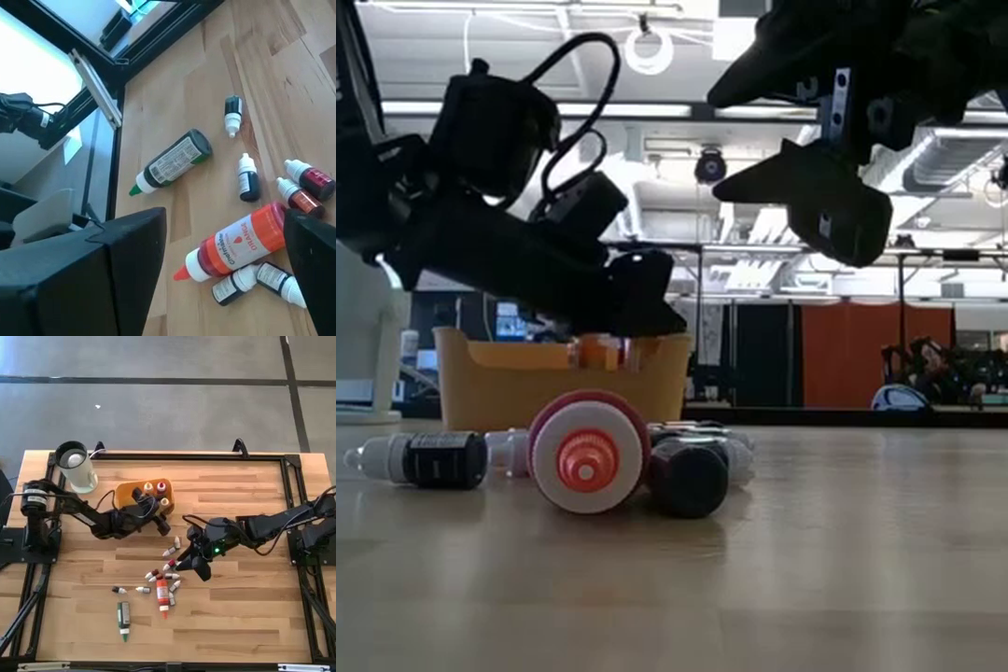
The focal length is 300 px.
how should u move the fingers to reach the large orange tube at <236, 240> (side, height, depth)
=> Head 1.8 centimetres to the right, 8.1 centimetres down and 10.7 centimetres forward.
